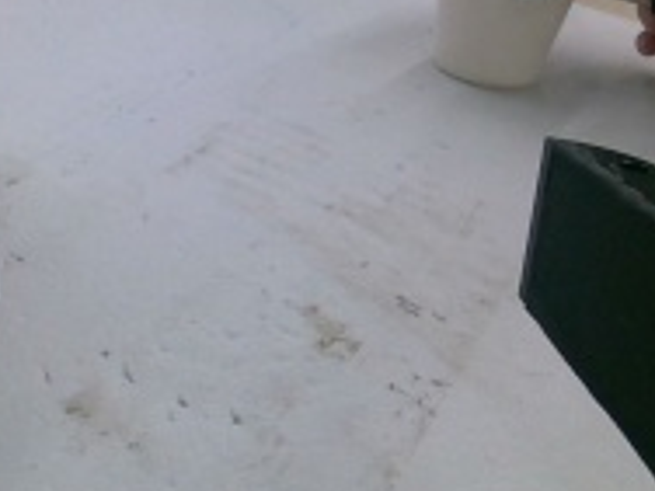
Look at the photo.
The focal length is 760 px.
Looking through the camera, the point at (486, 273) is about 269 millimetres away.
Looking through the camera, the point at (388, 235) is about 275 millimetres away.
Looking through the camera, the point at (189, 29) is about 379 millimetres away.
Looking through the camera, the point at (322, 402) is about 208 millimetres away.
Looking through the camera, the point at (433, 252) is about 272 millimetres away.
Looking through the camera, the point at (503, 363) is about 237 millimetres away.
